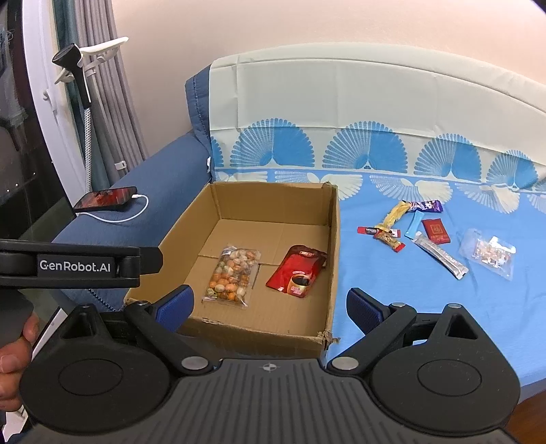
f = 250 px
Operator: depth of pixel <231, 128>
Give it in metres. Roughly is fine.
Robot: 0.78
Operator: What's the as-the-crow-flies distance from pixel <141, 235> to pixel <406, 183>? Give it in metres. Roughly is fine.
Robot: 0.74
Operator: how far away is pixel <124, 155> from the camera in this shot
Give it in metres. Roughly is fine.
Robot: 0.99
Operator: Pixel <406, 183> — depth? Give it in metres. Roughly is fine.
Robot: 0.70
Operator: Find the real distance, not the image one, between pixel <199, 219> and pixel <343, 375>. Give it in metres. Roughly is fine.
Robot: 0.51
Operator: Need depth of pixel <343, 375> from the camera. Give it in metres. Roughly is fine.
Robot: 0.05
